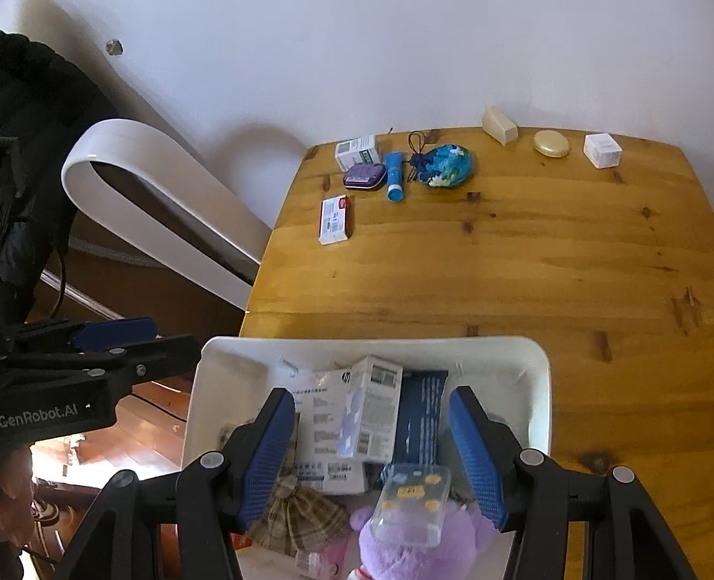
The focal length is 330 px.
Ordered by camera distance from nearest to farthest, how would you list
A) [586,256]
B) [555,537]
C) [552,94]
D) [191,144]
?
[555,537] < [586,256] < [552,94] < [191,144]

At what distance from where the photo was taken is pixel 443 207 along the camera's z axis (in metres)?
0.382

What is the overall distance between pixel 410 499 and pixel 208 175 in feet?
1.460

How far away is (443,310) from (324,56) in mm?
382

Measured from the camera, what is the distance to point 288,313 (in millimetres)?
393

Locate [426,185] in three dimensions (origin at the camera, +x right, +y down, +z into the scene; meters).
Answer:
(0.089, -0.136, 0.407)

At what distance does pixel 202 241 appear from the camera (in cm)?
83.0

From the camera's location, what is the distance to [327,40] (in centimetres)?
35.6

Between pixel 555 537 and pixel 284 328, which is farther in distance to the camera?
pixel 284 328

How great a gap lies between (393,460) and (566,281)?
241mm

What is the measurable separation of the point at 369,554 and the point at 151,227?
24.26 inches

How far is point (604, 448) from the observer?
20.5 cm

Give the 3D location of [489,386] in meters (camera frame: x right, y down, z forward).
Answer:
(0.112, 0.081, 0.254)

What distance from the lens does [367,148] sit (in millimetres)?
436

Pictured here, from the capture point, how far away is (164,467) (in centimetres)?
114.6

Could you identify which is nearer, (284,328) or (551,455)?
(551,455)

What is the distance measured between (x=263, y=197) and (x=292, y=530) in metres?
0.651

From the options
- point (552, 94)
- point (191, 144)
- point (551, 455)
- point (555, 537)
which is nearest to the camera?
point (555, 537)

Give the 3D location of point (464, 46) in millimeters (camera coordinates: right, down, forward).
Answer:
(132, -319, 325)

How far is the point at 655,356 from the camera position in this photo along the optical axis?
0.217m

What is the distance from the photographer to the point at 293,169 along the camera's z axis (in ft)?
2.001

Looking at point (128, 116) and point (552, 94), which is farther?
point (128, 116)

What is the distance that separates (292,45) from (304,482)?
534 millimetres
